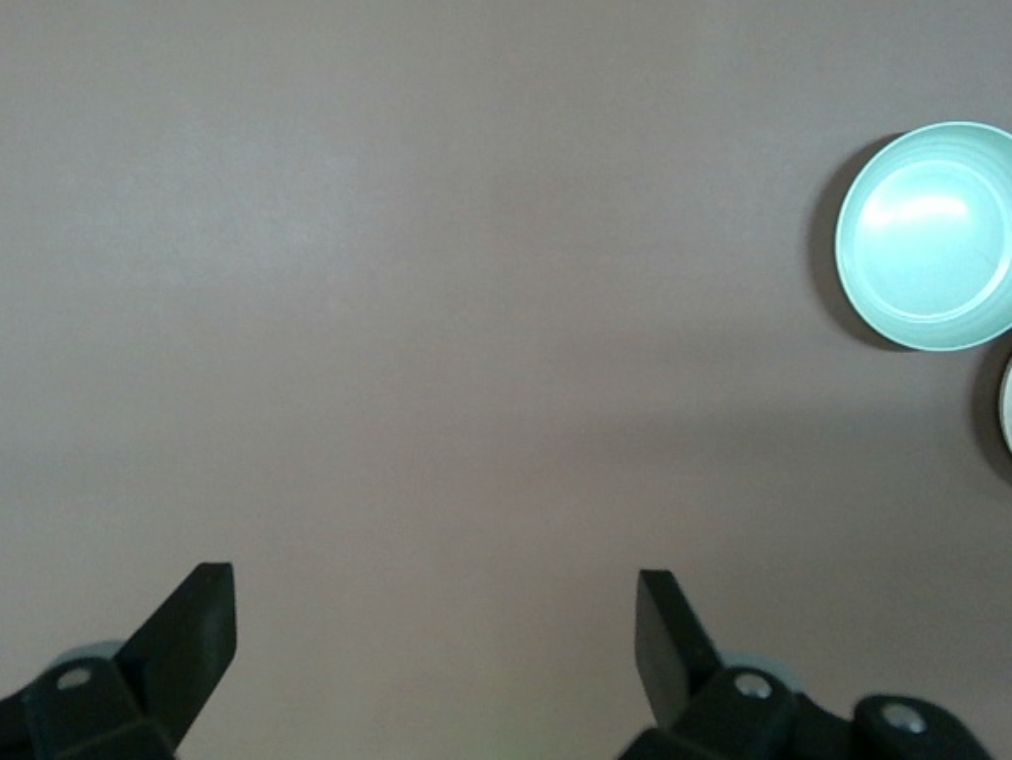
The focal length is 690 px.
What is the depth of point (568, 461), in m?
0.641
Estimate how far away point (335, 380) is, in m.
0.633
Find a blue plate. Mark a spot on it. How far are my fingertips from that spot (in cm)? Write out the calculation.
Where the fingertips would meet: at (436, 602), depth ≈ 16.4 cm
Blue plate: at (938, 221), depth ≈ 60.9 cm
Ahead = object depth - fingertip depth = 60.9 - 16.4 = 44.5 cm
Right of the fingertips ≈ 42.3 cm
Down from the fingertips ≈ -17.3 cm
Total distance = √(ahead² + right² + down²) = √(44.5² + 42.3² + (-17.3)²) = 63.8 cm
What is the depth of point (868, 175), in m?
0.590
